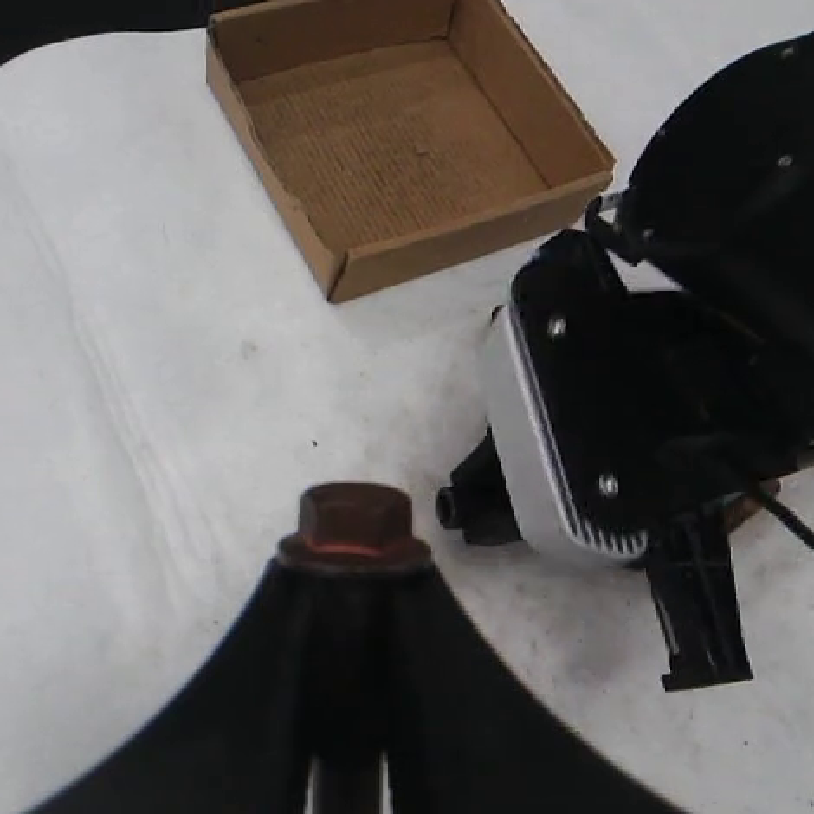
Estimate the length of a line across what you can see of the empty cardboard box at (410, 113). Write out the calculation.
Real size ≈ 16.6 cm
Opposite edges: (254, 167), (548, 67)
Size in pixels = sqrt((548 - 254)^2 + (167 - 67)^2) = 311 px
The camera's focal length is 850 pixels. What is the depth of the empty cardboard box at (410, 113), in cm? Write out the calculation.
Depth = focal length * real size / size in pixels = 850 * 16.6 / 311 = 45.4 cm
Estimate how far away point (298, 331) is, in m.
0.39
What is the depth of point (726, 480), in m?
0.21
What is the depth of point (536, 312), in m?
0.22
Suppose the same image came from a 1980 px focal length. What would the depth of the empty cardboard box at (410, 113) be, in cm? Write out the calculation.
Depth = focal length * real size / size in pixels = 1980 * 16.6 / 311 = 105.7 cm
